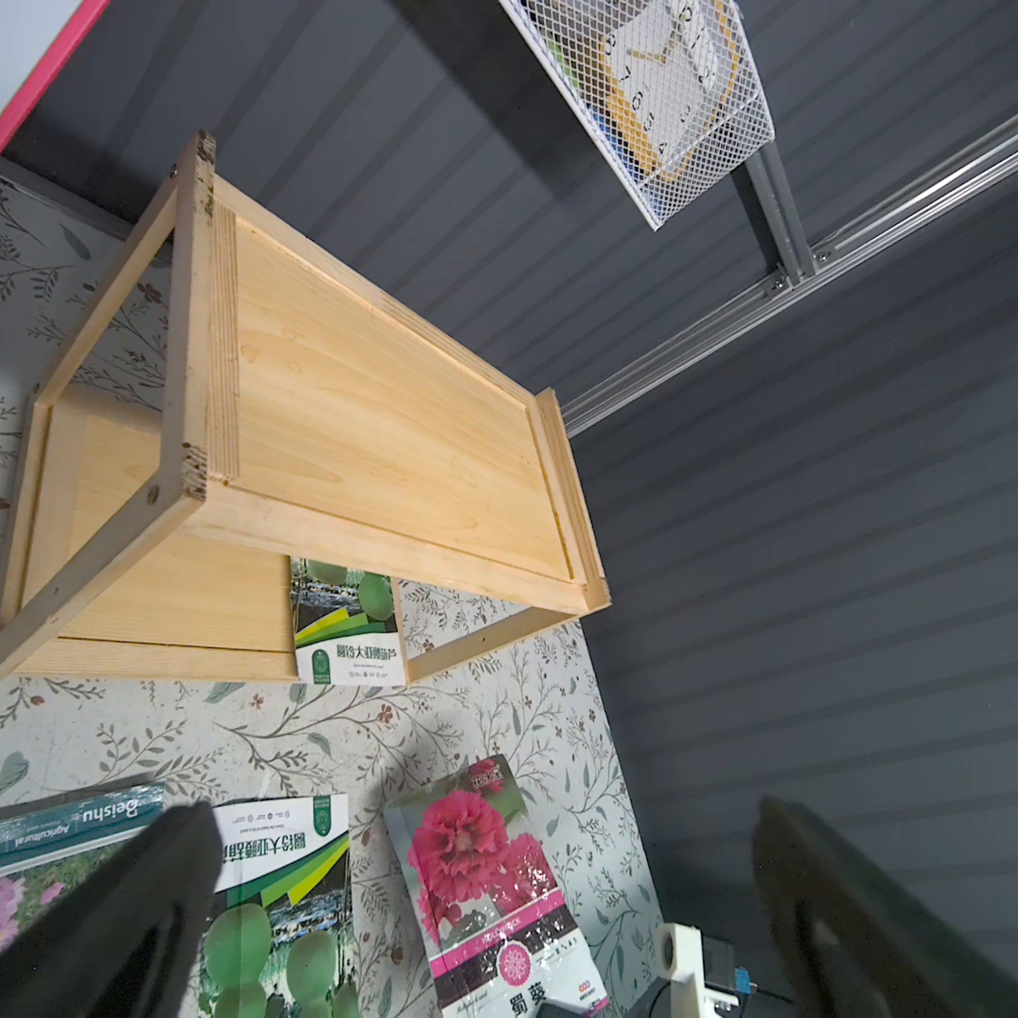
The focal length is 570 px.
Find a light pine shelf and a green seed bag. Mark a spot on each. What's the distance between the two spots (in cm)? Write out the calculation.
Light pine shelf: at (370, 397), depth: about 29.9 cm
Green seed bag: at (347, 625), depth: about 47.4 cm
Offset in the image plane: about 15.5 cm
Depth offset = 47.4 - 29.9 = 17.5 cm
Total distance = sqrt(offset in the image plane^2 + depth offset^2) = sqrt(15.5^2 + 17.5^2) = 23.4 cm
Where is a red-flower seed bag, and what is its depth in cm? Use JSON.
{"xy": [484, 881], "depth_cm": 43.1}
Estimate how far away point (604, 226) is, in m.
0.649
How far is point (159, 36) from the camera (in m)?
0.403
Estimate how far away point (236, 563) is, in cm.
42.3
